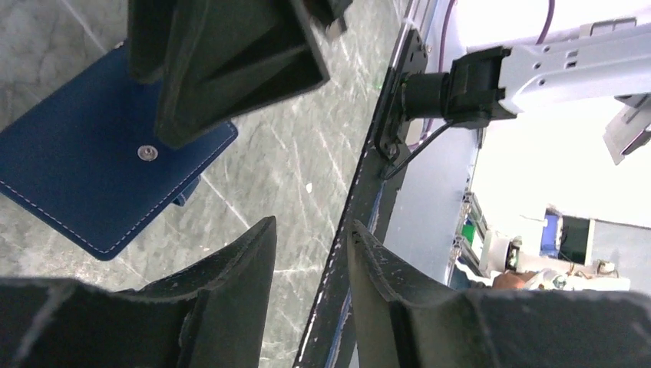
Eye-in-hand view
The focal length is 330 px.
Query: Report the depth value at pixel (105, 188). No need to be exact.
Result: 0.15 m
Query: Are the camera and pixel (140, 198) separated by more than 0.3 m? Reply YES or NO.
Result: NO
Query: If you measured straight from pixel (140, 198) to pixel (484, 33) with a ruler, what would you get? No need to be exact.
Result: 0.75 m
Query: please estimate depth for pixel (80, 31)
No need to be exact.
Result: 0.17 m
Query: Estimate how far from the lens pixel (507, 31) is. No need to be exact.
Result: 0.66 m
Query: From the camera, how far is pixel (484, 33)? No need to be exact.
Result: 0.68 m
